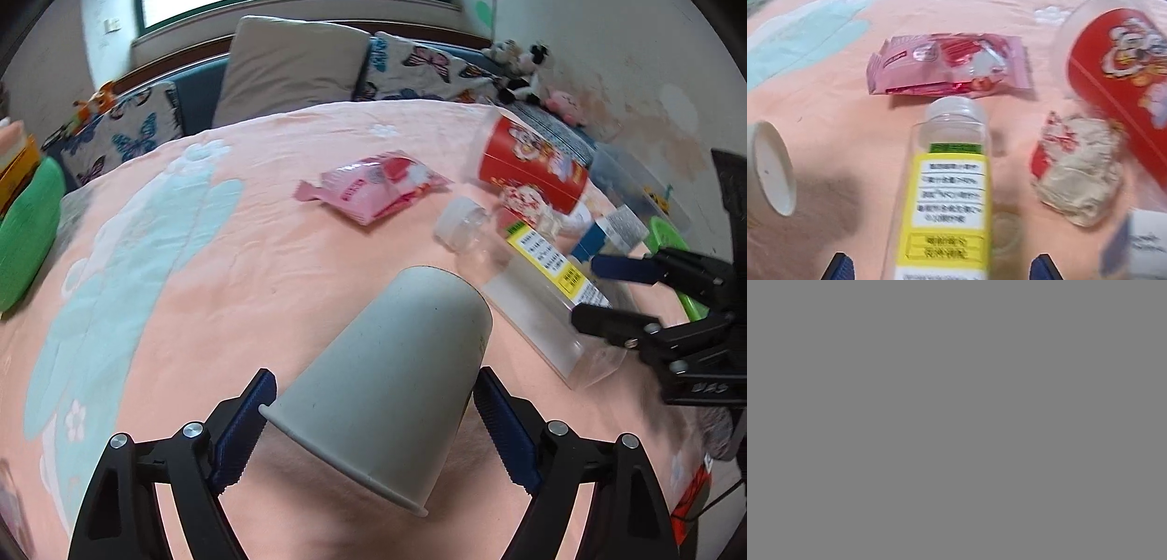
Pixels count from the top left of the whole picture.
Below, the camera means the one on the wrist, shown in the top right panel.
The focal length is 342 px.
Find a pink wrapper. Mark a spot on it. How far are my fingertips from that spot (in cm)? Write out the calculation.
Where the fingertips would meet: at (944, 266), depth ≈ 12.9 cm
Pink wrapper: at (947, 65), depth ≈ 25.0 cm
Forward = object depth − fingertip depth = 25.0 − 12.9 = 12.1 cm
Right of the fingertips ≈ 0.4 cm
Down from the fingertips ≈ -11.7 cm
Straight-line distance = √(forward² + right² + down²) = √(12.1² + 0.4² + (-11.7)²) = 16.8 cm
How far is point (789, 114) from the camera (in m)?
0.280
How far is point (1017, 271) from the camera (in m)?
0.171
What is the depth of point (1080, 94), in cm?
20.1
